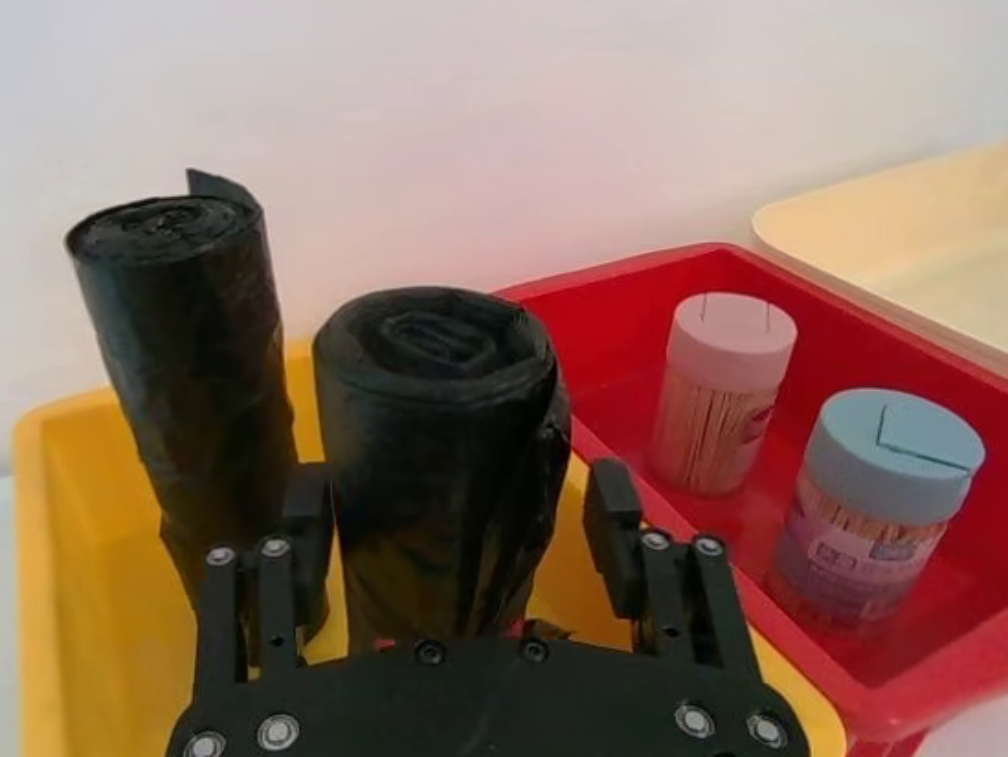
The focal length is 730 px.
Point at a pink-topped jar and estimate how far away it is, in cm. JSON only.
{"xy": [720, 392], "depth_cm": 34.1}
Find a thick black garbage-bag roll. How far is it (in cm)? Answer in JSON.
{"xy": [436, 401], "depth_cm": 14.2}
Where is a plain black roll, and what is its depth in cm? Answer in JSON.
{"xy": [179, 346], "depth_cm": 18.5}
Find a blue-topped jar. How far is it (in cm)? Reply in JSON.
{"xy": [873, 502], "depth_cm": 25.7}
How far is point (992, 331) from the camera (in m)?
0.51
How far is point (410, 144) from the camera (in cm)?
39.2
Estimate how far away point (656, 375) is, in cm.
46.4
